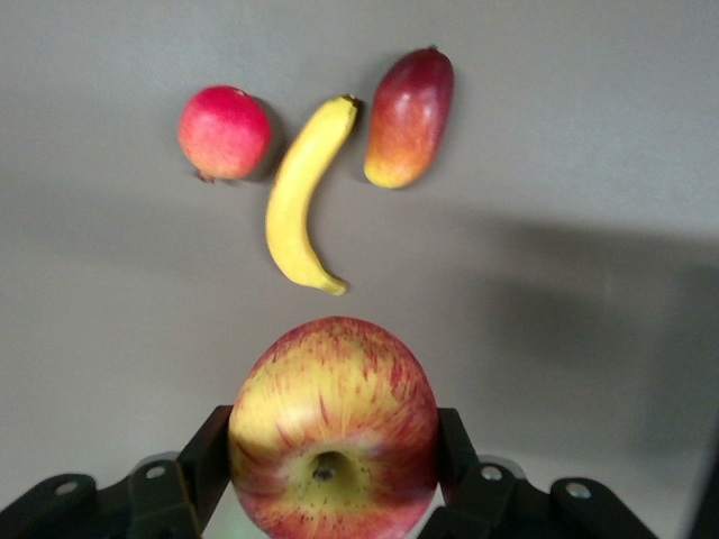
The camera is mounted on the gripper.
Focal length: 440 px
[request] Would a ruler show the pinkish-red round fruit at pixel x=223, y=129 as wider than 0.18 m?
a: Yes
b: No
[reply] b
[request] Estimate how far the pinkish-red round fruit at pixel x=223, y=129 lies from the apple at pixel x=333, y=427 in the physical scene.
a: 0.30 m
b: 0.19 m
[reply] a
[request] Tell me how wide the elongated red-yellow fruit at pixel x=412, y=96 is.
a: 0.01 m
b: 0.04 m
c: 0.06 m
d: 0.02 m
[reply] c
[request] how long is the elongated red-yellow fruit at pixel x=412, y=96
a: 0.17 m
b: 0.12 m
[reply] b
